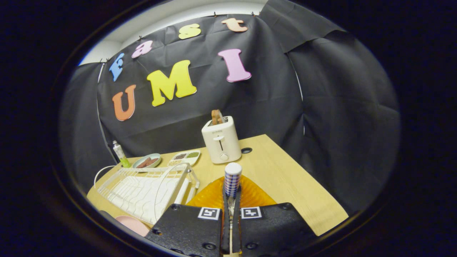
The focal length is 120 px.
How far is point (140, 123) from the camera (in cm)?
66.3
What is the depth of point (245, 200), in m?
0.083
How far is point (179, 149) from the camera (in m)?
0.739
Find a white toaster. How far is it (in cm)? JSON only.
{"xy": [219, 134], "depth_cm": 39.0}
